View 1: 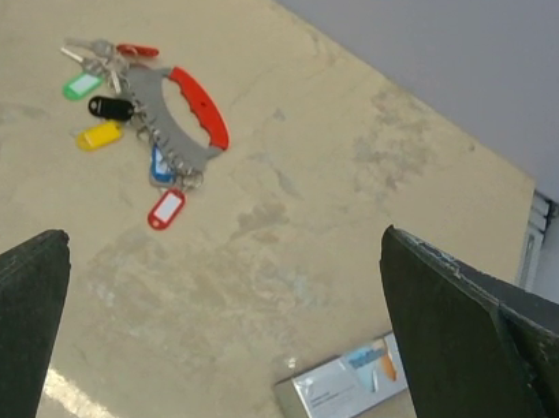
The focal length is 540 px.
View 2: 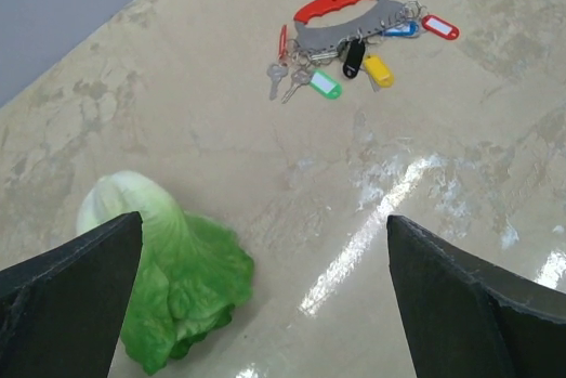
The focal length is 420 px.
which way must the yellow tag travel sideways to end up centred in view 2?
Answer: left
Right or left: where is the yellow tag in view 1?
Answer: left
